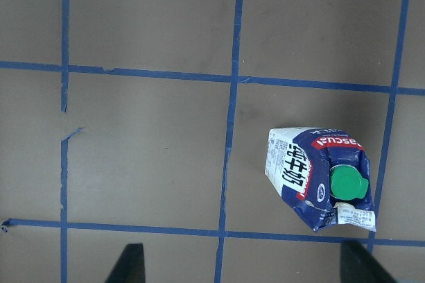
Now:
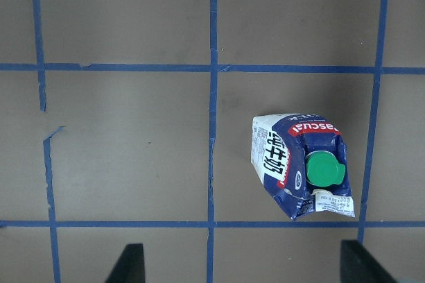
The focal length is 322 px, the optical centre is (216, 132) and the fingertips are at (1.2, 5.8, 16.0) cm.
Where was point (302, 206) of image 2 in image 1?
[325, 218]
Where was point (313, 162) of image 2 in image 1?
[337, 175]
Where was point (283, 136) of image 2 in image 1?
[306, 148]
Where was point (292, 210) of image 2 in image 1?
[315, 222]
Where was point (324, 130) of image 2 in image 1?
[347, 144]
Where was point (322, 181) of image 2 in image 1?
[345, 194]
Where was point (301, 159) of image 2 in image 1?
[325, 172]
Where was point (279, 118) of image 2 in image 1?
[299, 131]
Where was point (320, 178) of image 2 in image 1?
[343, 192]
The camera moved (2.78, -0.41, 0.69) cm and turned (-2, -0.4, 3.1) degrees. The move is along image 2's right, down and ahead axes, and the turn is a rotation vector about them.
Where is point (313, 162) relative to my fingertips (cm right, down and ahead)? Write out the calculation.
Same point in image 1: (337, 175)
Lens distortion: small
With the camera's turn undone = (337, 175) rotated by (2, 0.4, -3.1) degrees = (341, 157)
Parallax in x = 341 - 313 = 28 px
Pixels from centre = 341 - 216 = 125 px
Depth = (focal length * move right - pixels from centre * move ahead) / parallax = (322 * 2.78 - 125 * 0.69) / 28 = (895.16 - 86.25) / 28 = 808.91 / 28 = 28.9 cm
Right of the camera = (x - centre x) * depth / focal length = (313 - 216) * 28.9 / 322 = 8.7 cm
Down from the camera = (y - centre y) * depth / focal length = (162 - 132) * 28.9 / 322 = 2.7 cm
Offset = (right, down, depth) - fingertips = (8.7, 2.7, 28.9) - (1.2, 5.8, 16.0) = (7.5, -3.1, 12.9) cm
Between the fingers? no
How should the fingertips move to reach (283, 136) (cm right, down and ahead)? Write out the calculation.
Same point in image 1: (306, 148)
Lens distortion: small
With the camera's turn undone = (306, 148) rotated by (2, 0.4, -3.1) degrees = (309, 132)
Parallax in x = 309 - 283 = 26 px
Pixels from centre = 309 - 216 = 93 px
Depth = (focal length * move right - pixels from centre * move ahead) / parallax = (322 * 2.78 - 93 * 0.69) / 26 = (895.16 - 64.17) / 26 = 830.99 / 26 = 32.0 cm
Right of the camera = (x - centre x) * depth / focal length = (283 - 216) * 32.0 / 322 = 6.7 cm
Down from the camera = (y - centre y) * depth / focal length = (136 - 132) * 32.0 / 322 = 0.4 cm
Offset = (right, down, depth) - fingertips = (6.7, 0.4, 32.0) - (1.2, 5.8, 16.0) = (5.5, -5.4, 16.0) cm
Between the fingers? no
